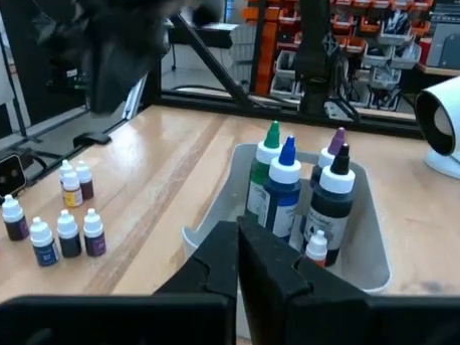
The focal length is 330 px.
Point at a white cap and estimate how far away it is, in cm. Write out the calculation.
Position in the image: (92, 226)
Endpoints: (93, 208), (93, 236)
Apparent size = 236 - 208 = 28 px
True size ≈ 2.6 cm
Depth = focal length · true size / apparent size = 330 · 2.6 / 28 = 30.6 cm
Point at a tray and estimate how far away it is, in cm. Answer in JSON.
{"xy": [362, 267], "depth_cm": 26.9}
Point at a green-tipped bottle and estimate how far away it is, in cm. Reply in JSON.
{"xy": [268, 149], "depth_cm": 31.2}
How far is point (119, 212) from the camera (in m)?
0.381
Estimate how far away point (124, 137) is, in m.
0.581
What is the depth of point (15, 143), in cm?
250.6
